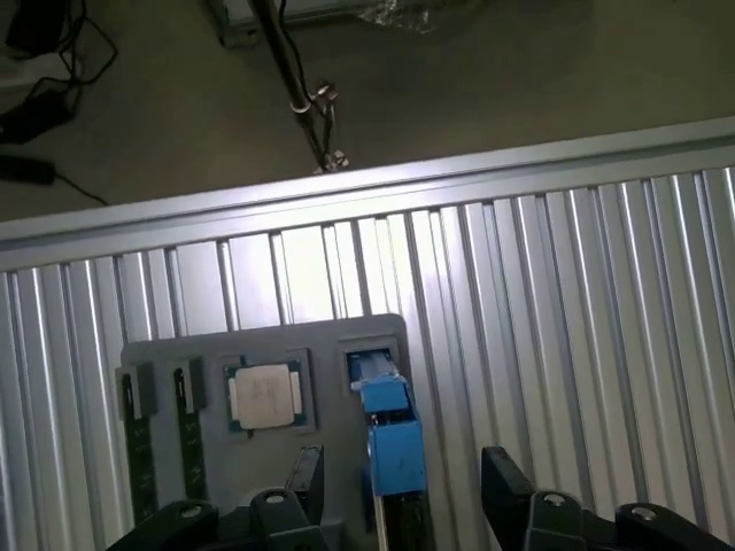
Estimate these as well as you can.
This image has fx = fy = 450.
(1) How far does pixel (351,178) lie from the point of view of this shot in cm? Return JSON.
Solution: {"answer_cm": 33.5}
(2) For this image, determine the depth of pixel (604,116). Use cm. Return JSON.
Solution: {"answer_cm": 115.3}
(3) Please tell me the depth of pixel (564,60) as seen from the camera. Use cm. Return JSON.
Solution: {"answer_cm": 116.5}
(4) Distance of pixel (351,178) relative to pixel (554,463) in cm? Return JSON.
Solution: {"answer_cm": 25.5}
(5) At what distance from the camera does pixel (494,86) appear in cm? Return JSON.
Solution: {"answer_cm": 115.4}
